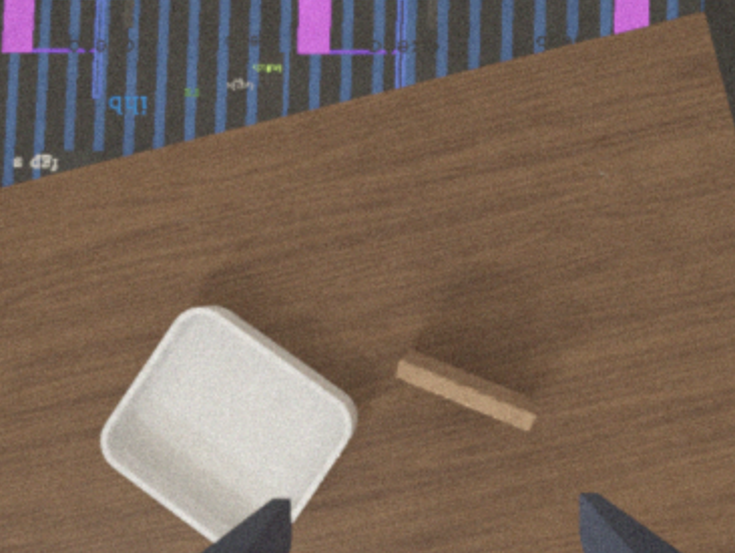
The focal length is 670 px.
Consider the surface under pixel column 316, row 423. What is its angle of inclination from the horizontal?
0 degrees
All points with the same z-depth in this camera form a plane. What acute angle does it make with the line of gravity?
81 degrees
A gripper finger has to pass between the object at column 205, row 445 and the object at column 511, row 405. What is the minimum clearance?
0.03 metres
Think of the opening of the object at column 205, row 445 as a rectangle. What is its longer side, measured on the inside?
0.10 metres
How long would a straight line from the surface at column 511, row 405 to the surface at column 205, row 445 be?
0.16 metres
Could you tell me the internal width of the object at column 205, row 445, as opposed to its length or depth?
0.08 metres
